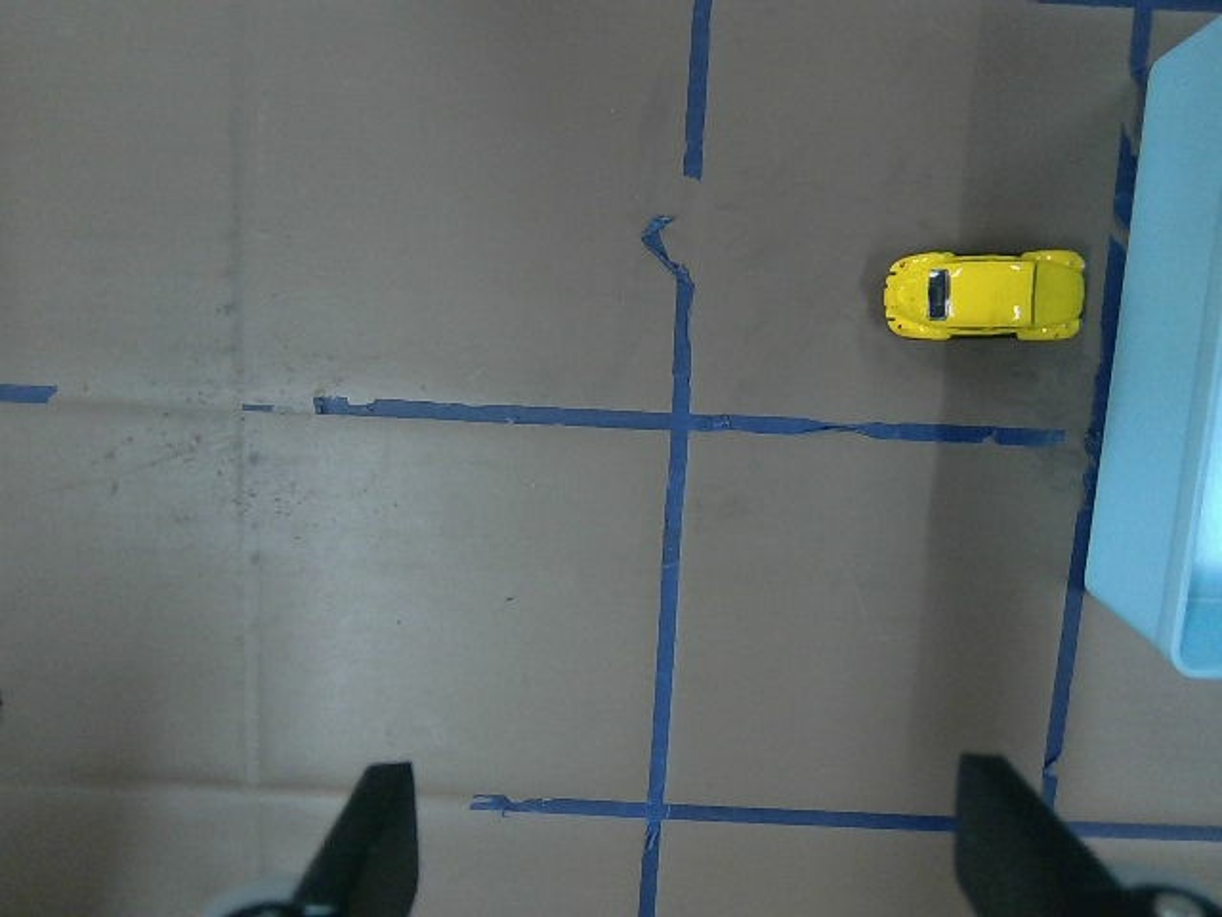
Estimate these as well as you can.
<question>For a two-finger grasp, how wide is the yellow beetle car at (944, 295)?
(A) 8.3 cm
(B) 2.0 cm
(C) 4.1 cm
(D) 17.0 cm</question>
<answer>C</answer>
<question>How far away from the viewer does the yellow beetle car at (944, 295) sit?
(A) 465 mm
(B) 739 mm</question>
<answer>A</answer>
